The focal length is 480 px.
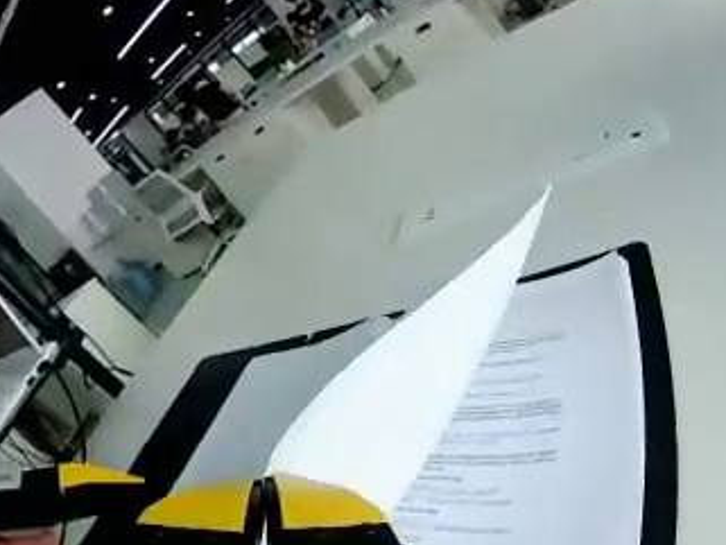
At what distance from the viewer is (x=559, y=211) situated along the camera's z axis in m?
0.361

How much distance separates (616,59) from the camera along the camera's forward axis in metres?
0.488

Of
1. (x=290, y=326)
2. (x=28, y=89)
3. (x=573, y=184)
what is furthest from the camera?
(x=28, y=89)

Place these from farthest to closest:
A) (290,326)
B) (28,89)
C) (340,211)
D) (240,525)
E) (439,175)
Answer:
(28,89), (340,211), (439,175), (290,326), (240,525)

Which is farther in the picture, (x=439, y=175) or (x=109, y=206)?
(x=109, y=206)

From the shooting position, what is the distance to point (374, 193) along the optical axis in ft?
2.106

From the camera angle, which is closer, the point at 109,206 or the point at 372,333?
the point at 372,333

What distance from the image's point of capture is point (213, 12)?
200.86 inches

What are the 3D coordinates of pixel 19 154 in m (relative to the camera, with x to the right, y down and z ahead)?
(-3.236, -1.172, 3.614)

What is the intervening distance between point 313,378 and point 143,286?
3892 mm

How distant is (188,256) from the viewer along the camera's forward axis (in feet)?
11.473

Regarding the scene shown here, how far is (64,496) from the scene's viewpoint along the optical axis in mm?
184

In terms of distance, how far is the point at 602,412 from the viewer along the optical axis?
0.209m

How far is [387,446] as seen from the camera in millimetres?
140

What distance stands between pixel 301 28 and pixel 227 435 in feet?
19.039

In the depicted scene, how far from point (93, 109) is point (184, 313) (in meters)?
5.447

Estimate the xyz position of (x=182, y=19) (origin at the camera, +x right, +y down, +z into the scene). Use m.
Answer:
(-2.094, -3.192, 5.029)

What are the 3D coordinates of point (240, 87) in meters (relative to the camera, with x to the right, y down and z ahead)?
(-1.357, -2.191, 5.175)

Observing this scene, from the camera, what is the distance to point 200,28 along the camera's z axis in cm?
514.1

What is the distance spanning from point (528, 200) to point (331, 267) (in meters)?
0.236

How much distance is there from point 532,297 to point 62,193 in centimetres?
466.7

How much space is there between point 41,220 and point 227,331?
423.8 centimetres

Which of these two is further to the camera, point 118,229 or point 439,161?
point 118,229
